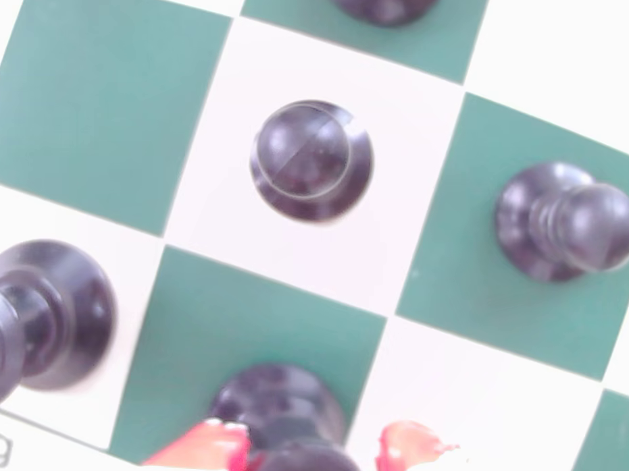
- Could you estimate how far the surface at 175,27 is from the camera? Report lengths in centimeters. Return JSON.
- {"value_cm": 12.5}
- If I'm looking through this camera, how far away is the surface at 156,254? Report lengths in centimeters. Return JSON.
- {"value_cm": 12.8}
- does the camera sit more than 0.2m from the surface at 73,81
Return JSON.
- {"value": false}
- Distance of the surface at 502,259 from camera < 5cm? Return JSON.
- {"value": false}
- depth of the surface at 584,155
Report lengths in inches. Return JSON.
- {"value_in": 4.9}
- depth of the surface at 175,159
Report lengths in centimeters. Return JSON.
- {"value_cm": 12.6}
